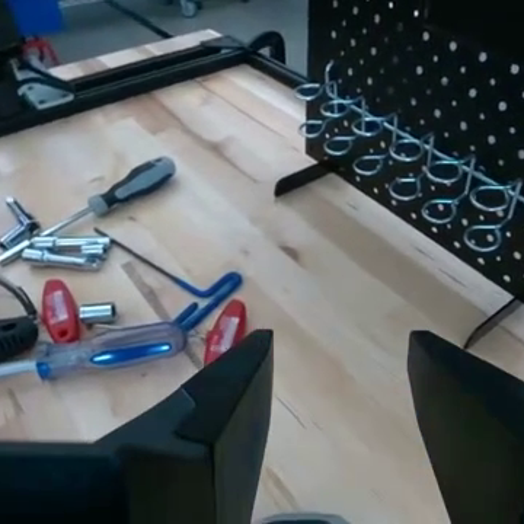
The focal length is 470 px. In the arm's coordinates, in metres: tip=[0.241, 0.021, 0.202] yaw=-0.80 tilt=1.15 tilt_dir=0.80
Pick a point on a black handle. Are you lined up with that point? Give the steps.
Black handle: at (8, 339)
Where the gripper would land if it went straight down: below the image
Offset right in the image ≈ -0.246 m
Offset up in the image ≈ 0.147 m
Image right, in the arm's axes = (cos(yaw), sin(yaw)) = (cos(-0.80), sin(-0.80)) = (0.697, -0.717)
Image up, in the arm's axes = (-sin(yaw), cos(yaw)) = (0.717, 0.697)
Move = offset right · image right + offset up · image up = -0.246 · (0.697, -0.717) + 0.147 · (0.717, 0.697) = (-0.066, 0.279) m
New position = tip + move = (0.241, 0.021) + (-0.066, 0.279) = (0.175, 0.300) m
Distance to move = √((-0.066)² + 0.279²) = 0.287 m
Lined up (within 0.02 m)? 0.287 ≥ 0.02, so no
